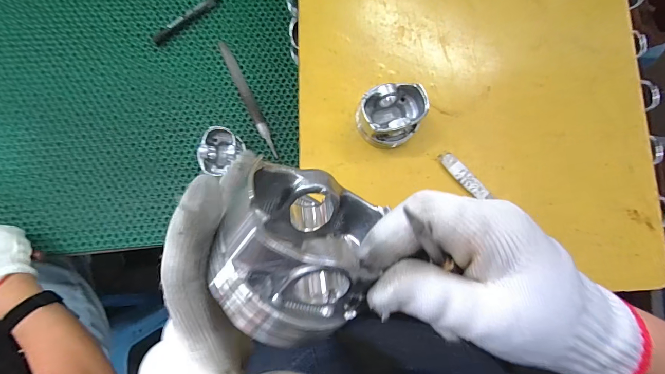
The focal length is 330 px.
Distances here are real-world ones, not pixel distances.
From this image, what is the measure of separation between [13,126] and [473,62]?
29.75 inches

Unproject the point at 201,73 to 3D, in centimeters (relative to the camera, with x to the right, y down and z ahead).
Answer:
(-24.0, -20.7, 59.7)

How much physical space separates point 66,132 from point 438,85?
619 mm

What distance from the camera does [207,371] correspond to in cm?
15.0

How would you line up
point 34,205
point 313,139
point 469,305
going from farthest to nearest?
point 34,205 > point 313,139 > point 469,305

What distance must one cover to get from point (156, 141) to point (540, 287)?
60.6 centimetres

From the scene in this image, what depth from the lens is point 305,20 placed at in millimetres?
440

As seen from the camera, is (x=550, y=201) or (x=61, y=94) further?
(x=61, y=94)

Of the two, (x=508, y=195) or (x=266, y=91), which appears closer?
(x=508, y=195)

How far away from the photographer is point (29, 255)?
49.4 centimetres

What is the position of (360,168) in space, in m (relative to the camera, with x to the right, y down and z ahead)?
(0.037, -0.025, 0.429)

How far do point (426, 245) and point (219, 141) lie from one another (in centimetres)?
49.5

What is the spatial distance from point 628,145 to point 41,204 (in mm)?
916

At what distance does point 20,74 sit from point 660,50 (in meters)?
1.451

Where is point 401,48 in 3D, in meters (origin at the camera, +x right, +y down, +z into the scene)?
(0.096, -0.193, 0.453)

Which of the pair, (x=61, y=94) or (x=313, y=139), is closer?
(x=313, y=139)

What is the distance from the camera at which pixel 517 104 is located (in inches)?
18.05

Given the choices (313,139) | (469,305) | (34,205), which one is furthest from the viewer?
(34,205)

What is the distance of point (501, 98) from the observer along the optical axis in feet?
1.500

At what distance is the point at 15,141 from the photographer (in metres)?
0.558

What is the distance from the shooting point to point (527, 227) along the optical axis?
5.67 inches

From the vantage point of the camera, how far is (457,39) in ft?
1.521

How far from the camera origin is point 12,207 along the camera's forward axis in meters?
0.550
